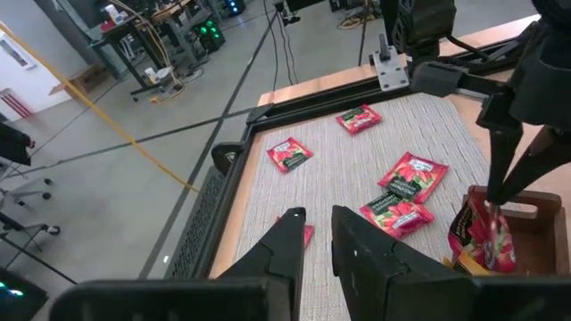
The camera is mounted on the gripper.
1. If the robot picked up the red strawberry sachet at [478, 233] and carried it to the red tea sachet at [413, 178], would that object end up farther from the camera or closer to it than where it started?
farther
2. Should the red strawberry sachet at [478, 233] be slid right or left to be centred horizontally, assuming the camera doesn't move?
left
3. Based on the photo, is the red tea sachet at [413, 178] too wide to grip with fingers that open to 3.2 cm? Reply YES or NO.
YES
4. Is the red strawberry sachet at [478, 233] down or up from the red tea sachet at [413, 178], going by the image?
down
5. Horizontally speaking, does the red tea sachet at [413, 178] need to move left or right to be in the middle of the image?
left
